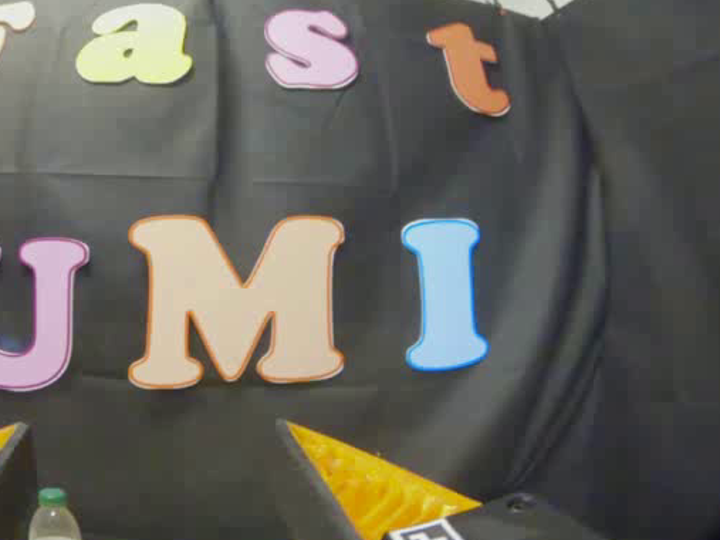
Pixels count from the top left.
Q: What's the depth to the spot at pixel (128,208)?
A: Approximately 0.689 m.
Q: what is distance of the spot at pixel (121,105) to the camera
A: Approximately 0.715 m.
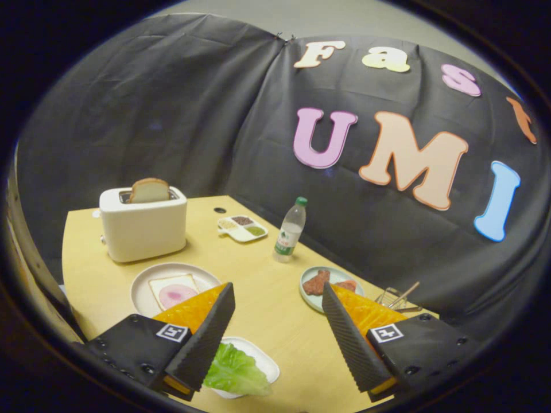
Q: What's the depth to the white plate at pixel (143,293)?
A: Approximately 0.272 m.
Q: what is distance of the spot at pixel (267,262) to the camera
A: Approximately 0.543 m.
